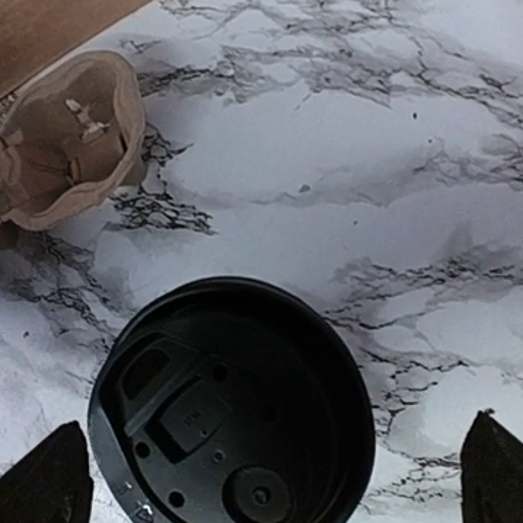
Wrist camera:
- Can you tell me which way the gripper should slide sideways to line up with the round black lid?
= left
- Would a 4.7 cm forward shift leave the gripper's fingertips short of the round black lid? Yes or no?
= no
